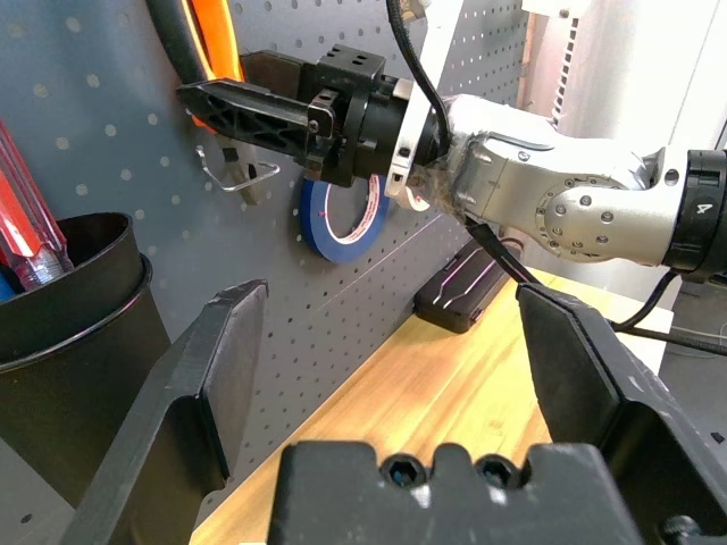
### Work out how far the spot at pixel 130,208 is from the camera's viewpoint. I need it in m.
0.257 meters

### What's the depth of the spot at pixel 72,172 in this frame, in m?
0.227 meters

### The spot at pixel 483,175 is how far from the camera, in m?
0.233 meters

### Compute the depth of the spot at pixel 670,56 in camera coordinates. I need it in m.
0.771 meters

